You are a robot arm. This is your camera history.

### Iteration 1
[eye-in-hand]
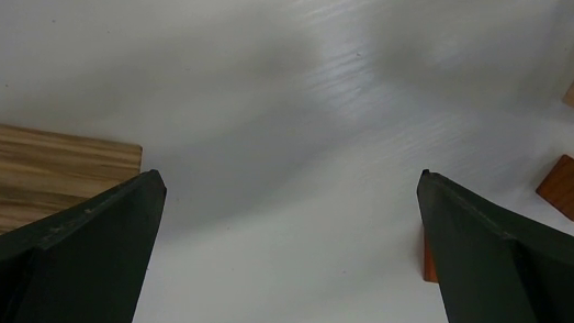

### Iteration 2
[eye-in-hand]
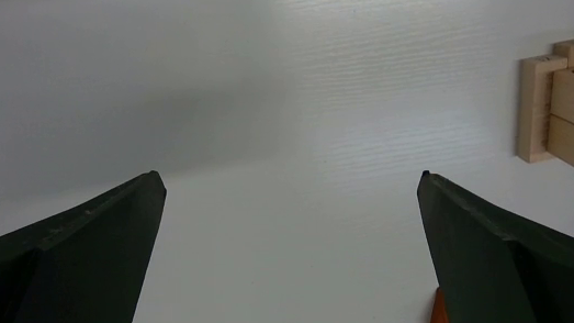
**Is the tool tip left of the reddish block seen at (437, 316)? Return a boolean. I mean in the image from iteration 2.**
true

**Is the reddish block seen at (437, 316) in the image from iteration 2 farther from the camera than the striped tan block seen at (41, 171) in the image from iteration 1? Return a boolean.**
true

